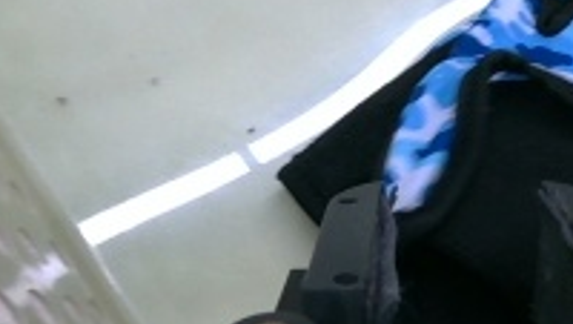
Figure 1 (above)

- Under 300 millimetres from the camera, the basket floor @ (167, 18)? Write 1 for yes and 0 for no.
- 1
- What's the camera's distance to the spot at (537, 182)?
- 123 millimetres
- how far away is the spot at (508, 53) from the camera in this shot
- 141 millimetres
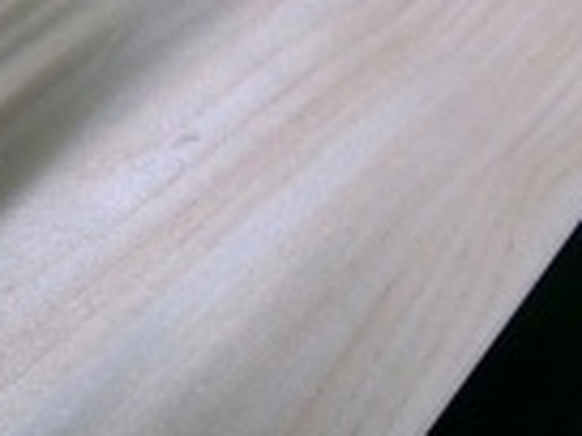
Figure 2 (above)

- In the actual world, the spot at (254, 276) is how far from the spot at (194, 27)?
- 49 millimetres
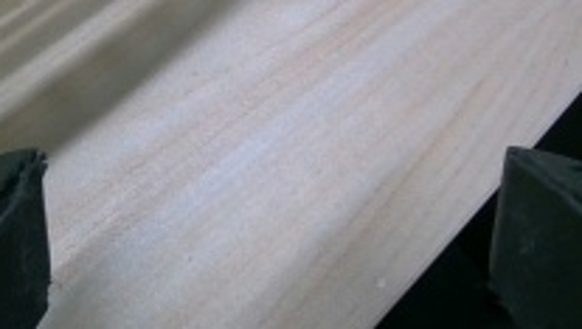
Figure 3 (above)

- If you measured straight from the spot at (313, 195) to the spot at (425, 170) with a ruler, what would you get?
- 25 millimetres
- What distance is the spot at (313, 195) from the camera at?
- 120 millimetres
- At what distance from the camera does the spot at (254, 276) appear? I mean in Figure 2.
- 140 millimetres
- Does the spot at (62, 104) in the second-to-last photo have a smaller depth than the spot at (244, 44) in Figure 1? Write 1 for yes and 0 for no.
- 1
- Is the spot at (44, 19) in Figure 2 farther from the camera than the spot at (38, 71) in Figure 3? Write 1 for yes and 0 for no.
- 1
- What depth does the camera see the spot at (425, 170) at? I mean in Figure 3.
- 127 millimetres
